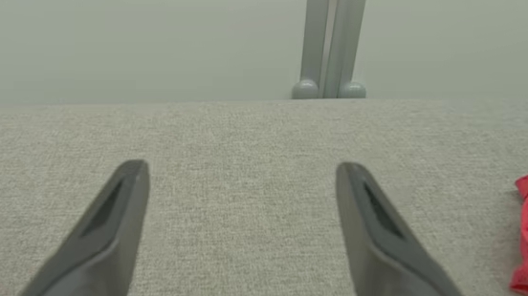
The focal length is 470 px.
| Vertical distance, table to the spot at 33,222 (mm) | 0 |
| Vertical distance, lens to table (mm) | 168 |
